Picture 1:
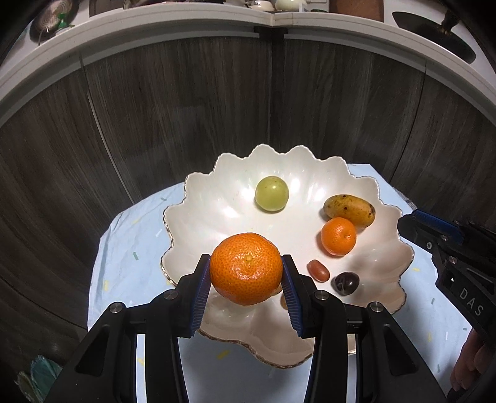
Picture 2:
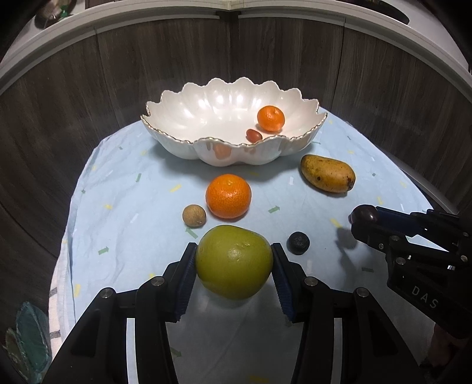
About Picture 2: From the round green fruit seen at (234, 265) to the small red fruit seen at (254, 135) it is 215 mm.
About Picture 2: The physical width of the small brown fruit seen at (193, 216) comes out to 23 mm.
